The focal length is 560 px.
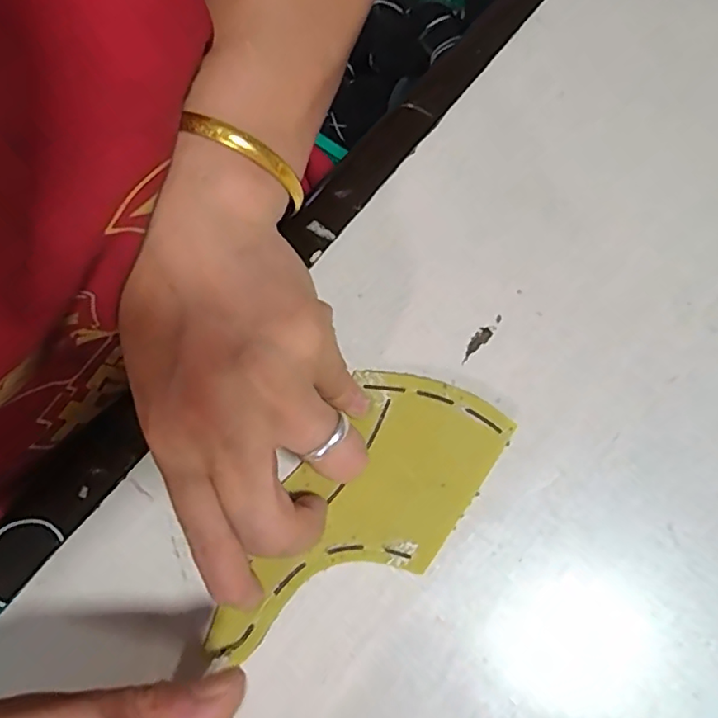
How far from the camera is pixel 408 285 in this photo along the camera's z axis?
0.272 meters

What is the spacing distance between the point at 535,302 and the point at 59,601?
246 mm

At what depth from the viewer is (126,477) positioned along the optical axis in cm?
24.7

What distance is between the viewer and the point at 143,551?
23.8 centimetres

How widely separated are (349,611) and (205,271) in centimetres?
14.7

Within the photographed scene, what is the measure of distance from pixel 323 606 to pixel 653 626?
13.4 cm

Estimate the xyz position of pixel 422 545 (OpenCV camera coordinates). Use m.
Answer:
(0.026, 0.077, 0.232)

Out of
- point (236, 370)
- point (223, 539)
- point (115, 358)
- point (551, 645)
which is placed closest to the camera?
point (236, 370)

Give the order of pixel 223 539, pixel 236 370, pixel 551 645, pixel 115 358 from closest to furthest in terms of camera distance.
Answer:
pixel 236 370 < pixel 223 539 < pixel 551 645 < pixel 115 358

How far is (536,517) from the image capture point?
23.9cm

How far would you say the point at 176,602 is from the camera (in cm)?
23.3

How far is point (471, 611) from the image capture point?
229 millimetres

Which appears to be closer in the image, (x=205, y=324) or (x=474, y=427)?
(x=205, y=324)

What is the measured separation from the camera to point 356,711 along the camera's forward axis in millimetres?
220

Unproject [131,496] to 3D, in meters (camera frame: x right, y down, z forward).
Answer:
(-0.099, 0.060, 0.244)

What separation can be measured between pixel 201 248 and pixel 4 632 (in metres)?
0.181

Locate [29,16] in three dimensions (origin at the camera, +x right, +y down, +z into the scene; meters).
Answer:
(-0.081, -0.085, 0.139)

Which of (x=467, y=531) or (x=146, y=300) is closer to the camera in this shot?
(x=146, y=300)

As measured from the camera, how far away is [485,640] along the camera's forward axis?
225mm

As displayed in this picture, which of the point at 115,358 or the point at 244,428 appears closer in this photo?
the point at 244,428

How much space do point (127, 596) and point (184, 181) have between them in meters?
0.168

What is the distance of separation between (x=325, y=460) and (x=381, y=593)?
7.3 cm

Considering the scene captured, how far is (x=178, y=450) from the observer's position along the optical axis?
19.0 centimetres
